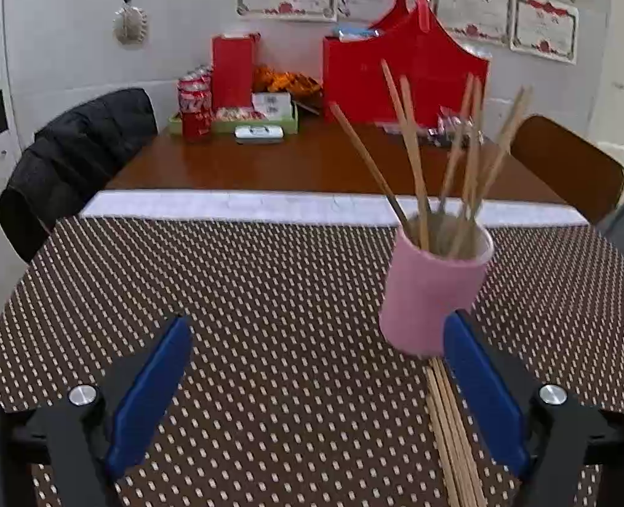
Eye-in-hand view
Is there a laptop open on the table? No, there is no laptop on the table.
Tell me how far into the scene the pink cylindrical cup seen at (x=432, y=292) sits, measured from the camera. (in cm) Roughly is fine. The pink cylindrical cup seen at (x=432, y=292) sits 28 centimetres from the camera.
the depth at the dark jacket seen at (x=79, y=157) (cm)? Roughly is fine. The dark jacket seen at (x=79, y=157) sits 59 centimetres from the camera.
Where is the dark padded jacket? It is draped over a chair on the left side of the table.
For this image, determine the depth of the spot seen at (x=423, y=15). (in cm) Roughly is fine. The image puts the spot seen at (x=423, y=15) at a depth of 69 centimetres.
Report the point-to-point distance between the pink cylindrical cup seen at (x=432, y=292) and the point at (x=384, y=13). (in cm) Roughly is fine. The actual distance between the pink cylindrical cup seen at (x=432, y=292) and the point at (x=384, y=13) is close to 91 centimetres.
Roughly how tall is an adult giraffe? An adult giraffe is usually about 4.3 to 5.5 metres tall.
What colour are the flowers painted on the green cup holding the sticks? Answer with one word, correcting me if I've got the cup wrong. Pink
